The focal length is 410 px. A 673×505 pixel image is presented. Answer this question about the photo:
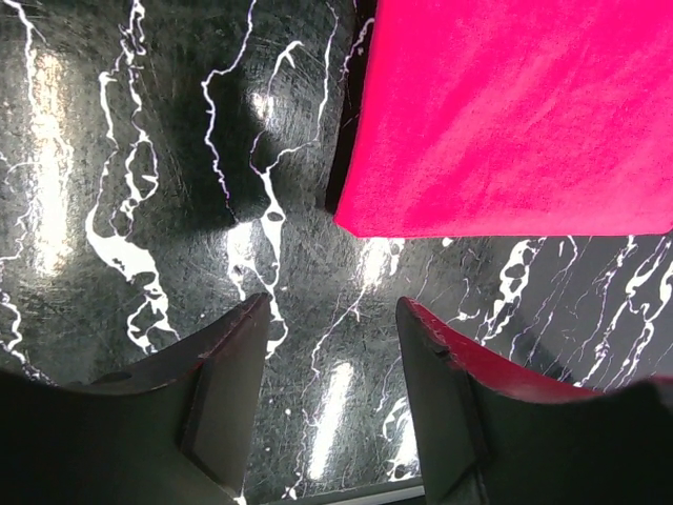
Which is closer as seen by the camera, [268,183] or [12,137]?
[12,137]

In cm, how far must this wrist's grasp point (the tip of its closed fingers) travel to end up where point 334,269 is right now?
5.9

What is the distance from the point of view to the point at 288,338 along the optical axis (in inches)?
8.46

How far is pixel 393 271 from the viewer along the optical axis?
0.220 metres

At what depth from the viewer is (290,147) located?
172 millimetres

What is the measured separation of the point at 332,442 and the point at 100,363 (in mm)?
150

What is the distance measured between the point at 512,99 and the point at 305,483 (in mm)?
260

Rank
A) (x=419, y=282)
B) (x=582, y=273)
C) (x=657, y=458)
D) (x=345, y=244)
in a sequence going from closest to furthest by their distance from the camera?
(x=657, y=458), (x=345, y=244), (x=419, y=282), (x=582, y=273)

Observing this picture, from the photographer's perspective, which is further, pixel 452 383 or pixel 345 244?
pixel 345 244

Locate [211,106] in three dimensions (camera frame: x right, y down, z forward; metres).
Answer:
(-0.048, -0.057, 0.155)

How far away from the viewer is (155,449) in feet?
0.198

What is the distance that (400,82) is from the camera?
0.158m

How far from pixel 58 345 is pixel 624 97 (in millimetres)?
283

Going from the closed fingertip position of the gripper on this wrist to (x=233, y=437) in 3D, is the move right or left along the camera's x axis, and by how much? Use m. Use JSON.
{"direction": "left", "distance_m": 0.025}

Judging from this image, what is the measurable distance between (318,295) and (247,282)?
0.037m

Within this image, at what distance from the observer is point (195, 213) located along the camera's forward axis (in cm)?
17.0

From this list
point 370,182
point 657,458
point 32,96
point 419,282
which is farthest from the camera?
point 419,282

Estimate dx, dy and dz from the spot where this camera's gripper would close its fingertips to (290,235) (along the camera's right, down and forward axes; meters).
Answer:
(-0.020, -0.029, 0.040)

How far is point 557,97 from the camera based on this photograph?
0.612 ft

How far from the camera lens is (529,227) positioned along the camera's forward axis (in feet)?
0.691

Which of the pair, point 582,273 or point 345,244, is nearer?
point 345,244

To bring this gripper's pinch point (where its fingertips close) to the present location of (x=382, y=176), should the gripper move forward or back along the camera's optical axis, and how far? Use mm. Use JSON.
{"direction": "forward", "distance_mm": 24}

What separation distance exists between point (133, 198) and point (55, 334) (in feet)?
0.225

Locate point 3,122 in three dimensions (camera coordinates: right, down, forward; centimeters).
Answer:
(-11.1, -4.4, 13.5)

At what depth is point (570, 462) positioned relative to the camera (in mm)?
47

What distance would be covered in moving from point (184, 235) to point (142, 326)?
4.8 centimetres

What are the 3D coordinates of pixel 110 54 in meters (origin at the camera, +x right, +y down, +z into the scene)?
(-0.077, -0.068, 0.137)
